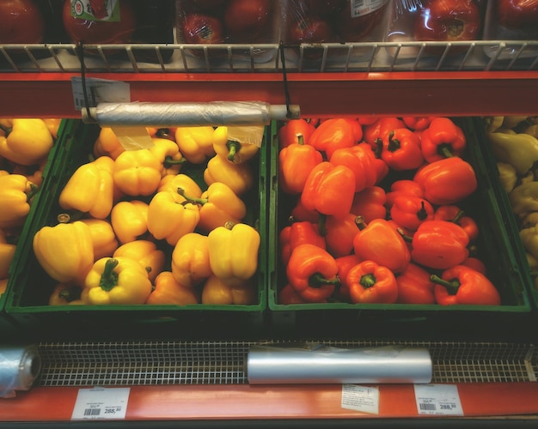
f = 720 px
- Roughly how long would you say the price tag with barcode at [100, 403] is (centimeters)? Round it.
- 8 cm.
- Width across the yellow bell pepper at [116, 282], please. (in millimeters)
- 73 mm.
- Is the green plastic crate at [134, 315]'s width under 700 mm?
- Yes.
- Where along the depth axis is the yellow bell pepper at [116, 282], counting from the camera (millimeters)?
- 1122 mm.
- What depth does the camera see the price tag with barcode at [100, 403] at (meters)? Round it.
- 1.07 m.
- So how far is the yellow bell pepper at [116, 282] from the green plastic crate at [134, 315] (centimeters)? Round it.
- 7 cm.
